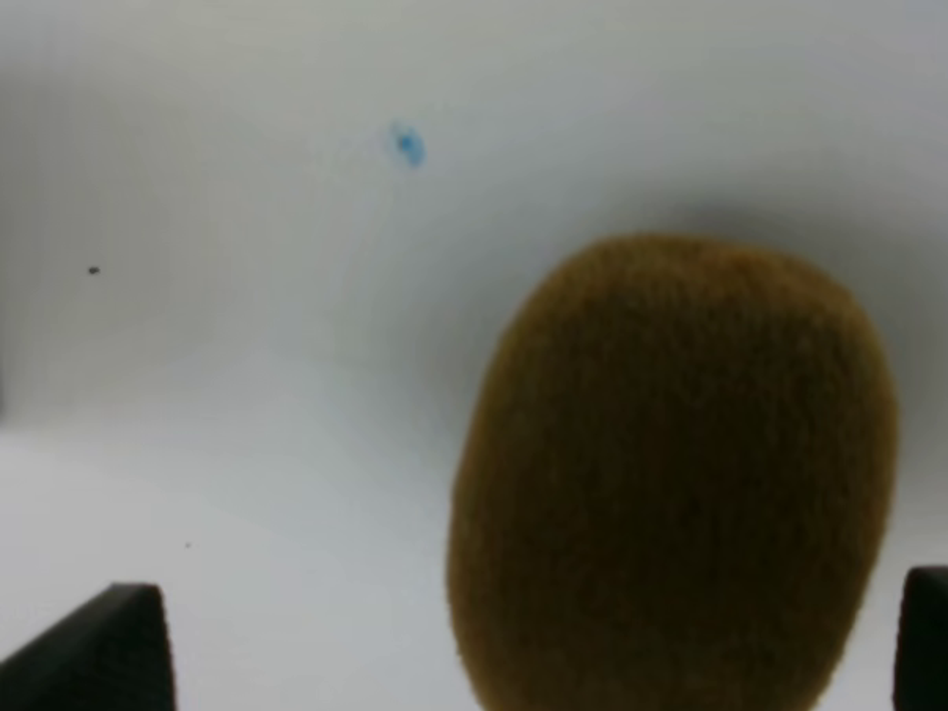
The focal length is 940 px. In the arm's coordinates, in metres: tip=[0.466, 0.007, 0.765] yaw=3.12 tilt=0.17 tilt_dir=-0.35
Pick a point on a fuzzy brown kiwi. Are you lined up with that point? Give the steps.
Fuzzy brown kiwi: pixel (676, 480)
Spot straight below the gripper: (540, 627)
Error right in the image ≈ 0.016 m
Error up in the image ≈ 0.023 m
Image right, in the arm's axes = (cos(yaw), sin(yaw)) = (cos(3.12), sin(3.12)) = (-1.000, 0.022)
Image up, in the arm's axes = (-sin(yaw), cos(yaw)) = (-0.022, -1.000)
Move = error right × image right + error up × image up = 0.016 × (-1.000, 0.022) + 0.023 × (-0.022, -1.000) = (-0.017, -0.023) m
Target = tip + move = (0.466, 0.007) + (-0.017, -0.023) = (0.449, -0.016) m
Length of the move = √((-0.017)² + (-0.023)²) = 0.029 m
Lined up (within 0.02 m)? 0.029 ≥ 0.02, so no
